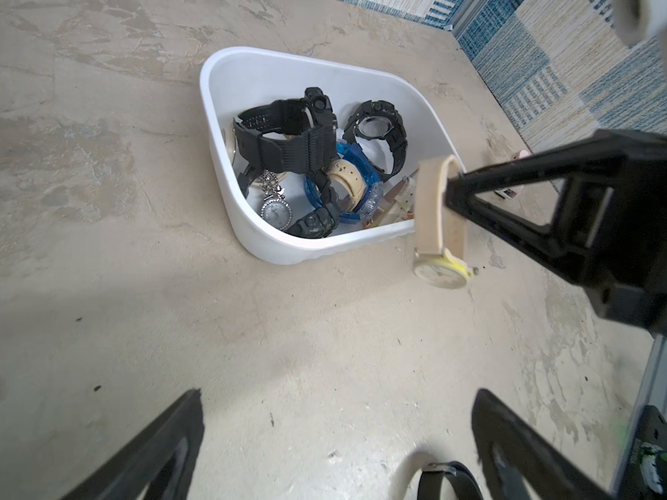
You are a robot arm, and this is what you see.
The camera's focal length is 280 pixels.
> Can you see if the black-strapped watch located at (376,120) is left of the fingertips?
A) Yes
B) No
B)
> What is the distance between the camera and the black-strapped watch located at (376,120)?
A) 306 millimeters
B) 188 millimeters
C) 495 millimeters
A)
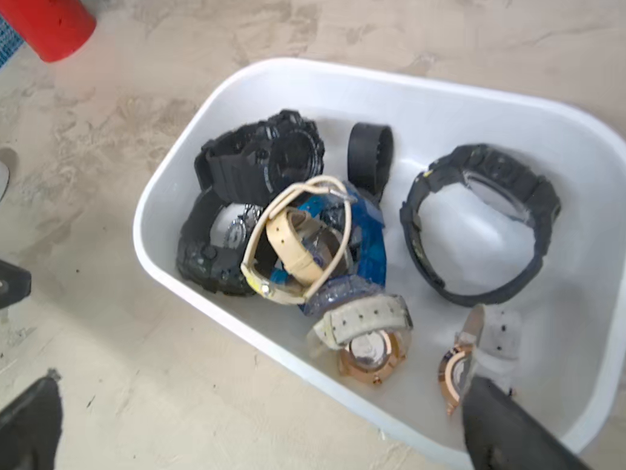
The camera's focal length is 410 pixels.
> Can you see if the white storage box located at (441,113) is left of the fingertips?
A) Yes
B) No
B)
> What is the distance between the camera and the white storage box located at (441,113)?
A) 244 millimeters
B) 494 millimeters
A)
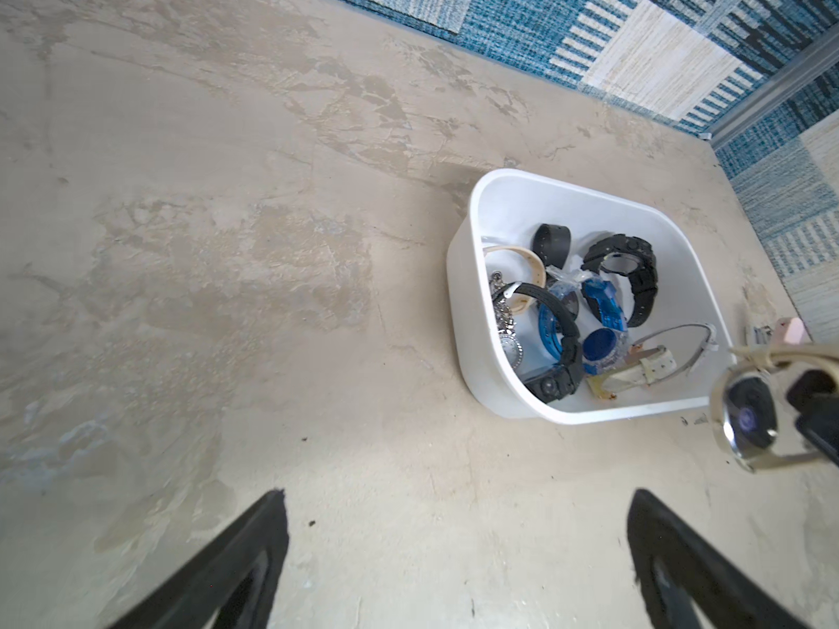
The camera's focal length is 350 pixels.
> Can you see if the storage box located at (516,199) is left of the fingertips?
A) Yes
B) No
B)
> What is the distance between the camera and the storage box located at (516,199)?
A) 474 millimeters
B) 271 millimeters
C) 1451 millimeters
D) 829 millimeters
B)
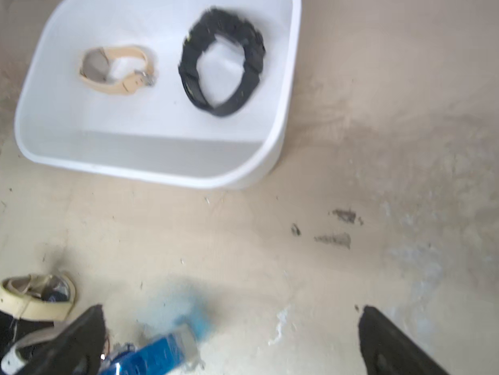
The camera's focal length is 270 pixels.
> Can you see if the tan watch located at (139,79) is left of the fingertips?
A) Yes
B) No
A)
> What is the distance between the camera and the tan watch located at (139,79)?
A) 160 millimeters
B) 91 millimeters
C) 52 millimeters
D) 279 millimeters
D)
